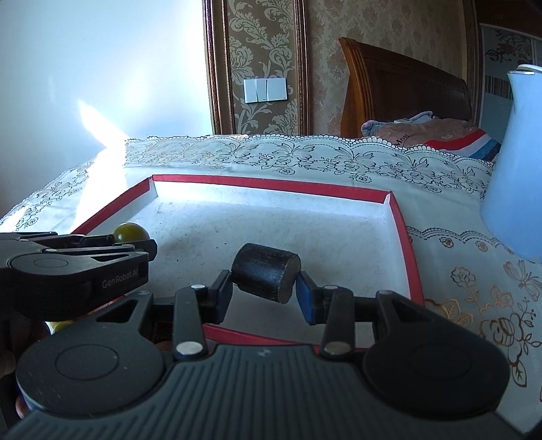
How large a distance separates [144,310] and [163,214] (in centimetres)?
25.0

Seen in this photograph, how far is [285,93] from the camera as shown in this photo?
896 millimetres

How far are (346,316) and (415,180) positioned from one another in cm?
37.4

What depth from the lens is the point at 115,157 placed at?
554mm

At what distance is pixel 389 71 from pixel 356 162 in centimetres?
101.7

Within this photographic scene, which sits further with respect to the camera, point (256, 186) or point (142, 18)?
point (142, 18)

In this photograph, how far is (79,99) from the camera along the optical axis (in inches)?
24.90

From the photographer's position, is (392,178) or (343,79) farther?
(343,79)

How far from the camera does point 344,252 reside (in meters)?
0.22

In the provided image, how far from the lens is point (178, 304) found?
80 mm

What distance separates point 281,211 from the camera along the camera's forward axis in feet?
0.95

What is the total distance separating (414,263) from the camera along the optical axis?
0.16 meters

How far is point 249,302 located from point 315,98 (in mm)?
1048

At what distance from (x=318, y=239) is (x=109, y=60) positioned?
877 millimetres

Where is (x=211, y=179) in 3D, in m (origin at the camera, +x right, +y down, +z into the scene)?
(-0.064, -0.043, 0.311)

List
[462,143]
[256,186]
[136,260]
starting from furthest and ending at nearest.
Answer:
[462,143], [256,186], [136,260]

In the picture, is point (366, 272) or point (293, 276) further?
point (366, 272)

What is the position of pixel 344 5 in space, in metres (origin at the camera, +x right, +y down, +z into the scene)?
(0.390, -1.004, 0.858)

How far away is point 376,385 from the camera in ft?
0.13

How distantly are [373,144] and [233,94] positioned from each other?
544 millimetres

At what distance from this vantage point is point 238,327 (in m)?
0.17

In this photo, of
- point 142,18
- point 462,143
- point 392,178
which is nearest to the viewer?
point 392,178

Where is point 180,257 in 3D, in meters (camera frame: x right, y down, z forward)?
(-0.080, 0.042, 0.235)
